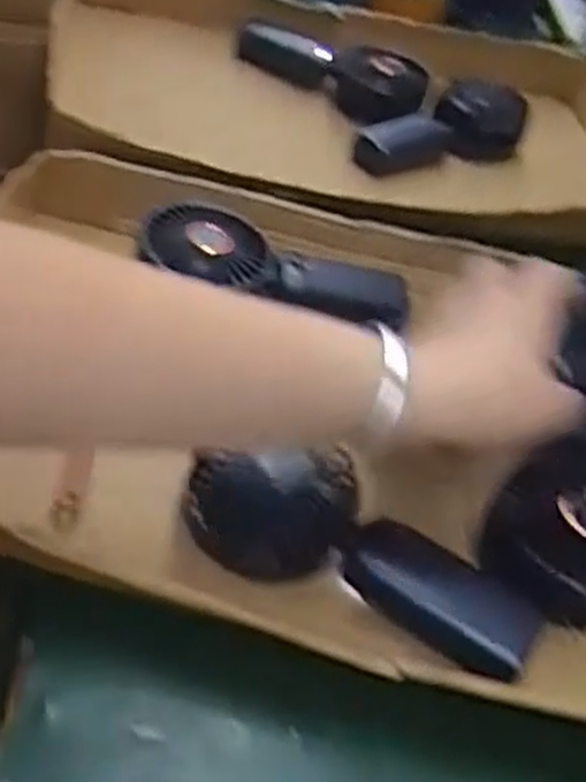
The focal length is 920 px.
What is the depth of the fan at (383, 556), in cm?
46.5
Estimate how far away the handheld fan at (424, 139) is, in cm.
80.9
